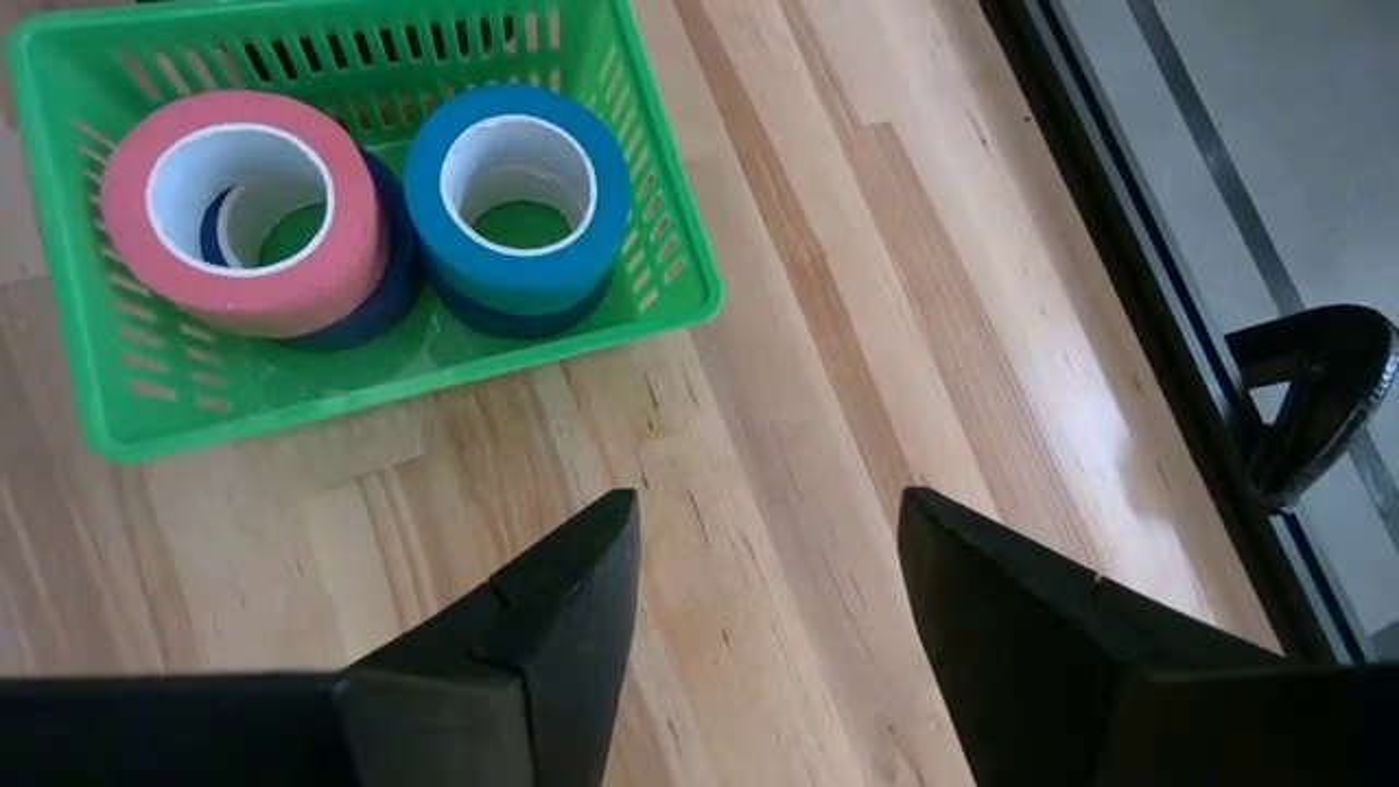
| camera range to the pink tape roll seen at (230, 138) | 18.0 cm |
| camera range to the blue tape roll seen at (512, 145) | 20.6 cm |
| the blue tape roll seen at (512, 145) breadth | 5.8 cm |
